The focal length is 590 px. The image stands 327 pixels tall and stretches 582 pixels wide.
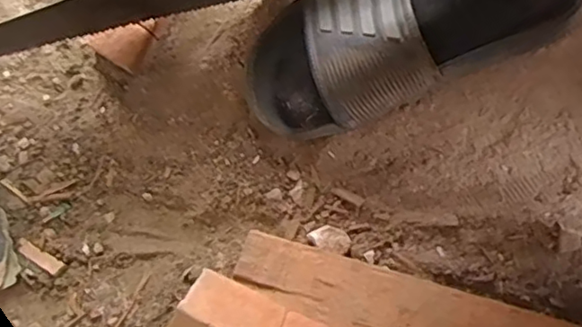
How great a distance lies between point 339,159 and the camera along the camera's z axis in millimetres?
461

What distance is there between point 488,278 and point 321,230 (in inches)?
5.00

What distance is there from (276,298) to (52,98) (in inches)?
9.58

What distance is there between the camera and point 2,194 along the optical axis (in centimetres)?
44.8

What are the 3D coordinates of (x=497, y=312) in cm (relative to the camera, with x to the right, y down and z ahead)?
(13.2, 9.5, 37.9)

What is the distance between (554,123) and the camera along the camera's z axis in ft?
1.498

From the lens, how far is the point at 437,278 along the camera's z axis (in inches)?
17.06

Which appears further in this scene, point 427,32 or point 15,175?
point 15,175

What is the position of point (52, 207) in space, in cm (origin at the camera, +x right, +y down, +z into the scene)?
(-18.1, 3.3, 45.0)

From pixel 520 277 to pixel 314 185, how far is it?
165 mm

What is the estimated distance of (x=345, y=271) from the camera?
1.256 ft

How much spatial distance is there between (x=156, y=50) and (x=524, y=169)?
12.02 inches

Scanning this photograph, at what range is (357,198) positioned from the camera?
45.3 cm

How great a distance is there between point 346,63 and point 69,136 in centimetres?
22.3

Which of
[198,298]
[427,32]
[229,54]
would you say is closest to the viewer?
[198,298]

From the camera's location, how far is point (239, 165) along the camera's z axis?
0.460m

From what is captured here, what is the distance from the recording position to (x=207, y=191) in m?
0.453

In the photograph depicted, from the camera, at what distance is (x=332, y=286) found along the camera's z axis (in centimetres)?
38.3

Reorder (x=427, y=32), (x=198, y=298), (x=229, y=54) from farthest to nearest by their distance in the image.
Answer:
(x=229, y=54) > (x=427, y=32) > (x=198, y=298)

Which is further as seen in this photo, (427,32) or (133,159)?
(133,159)

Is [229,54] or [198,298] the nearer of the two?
[198,298]

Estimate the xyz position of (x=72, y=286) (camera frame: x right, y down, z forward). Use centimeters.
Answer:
(-16.1, 9.0, 43.6)

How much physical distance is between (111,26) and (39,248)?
175 mm
